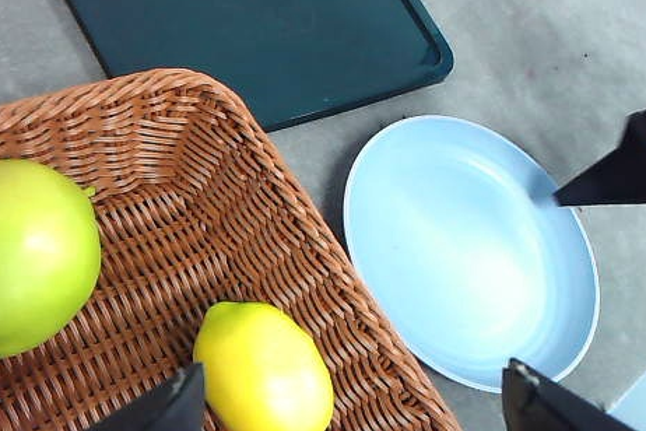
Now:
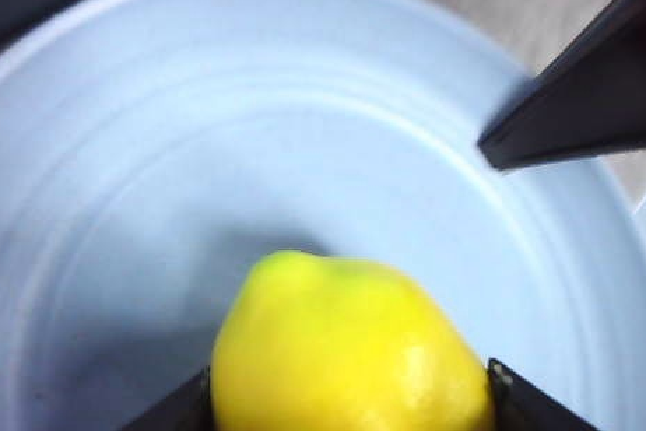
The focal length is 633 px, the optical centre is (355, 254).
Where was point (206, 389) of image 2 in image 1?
on the gripper
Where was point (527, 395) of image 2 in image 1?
on the gripper
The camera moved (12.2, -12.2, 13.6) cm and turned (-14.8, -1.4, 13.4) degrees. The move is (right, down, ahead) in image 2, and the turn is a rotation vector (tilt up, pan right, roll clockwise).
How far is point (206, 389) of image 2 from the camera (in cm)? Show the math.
Same point in image 1: it moves with the camera, so can't triangulate
Depth: about 11.7 cm
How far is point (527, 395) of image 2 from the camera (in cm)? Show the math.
Same point in image 1: it moves with the camera, so can't triangulate
Depth: about 11.2 cm
